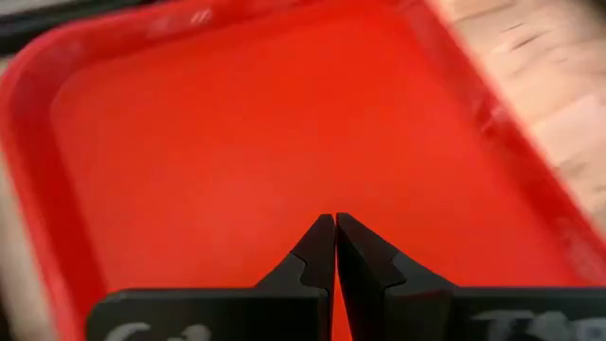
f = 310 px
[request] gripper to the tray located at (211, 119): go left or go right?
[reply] left
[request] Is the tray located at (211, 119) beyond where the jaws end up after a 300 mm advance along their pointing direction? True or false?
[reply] false
